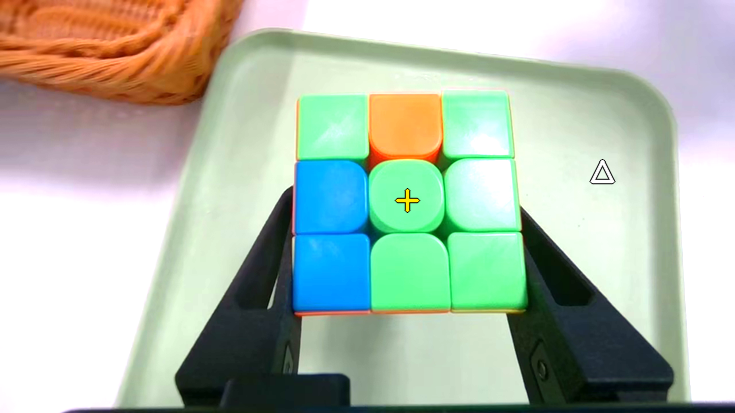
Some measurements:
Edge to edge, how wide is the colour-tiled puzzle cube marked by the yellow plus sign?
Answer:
approx. 61 millimeters
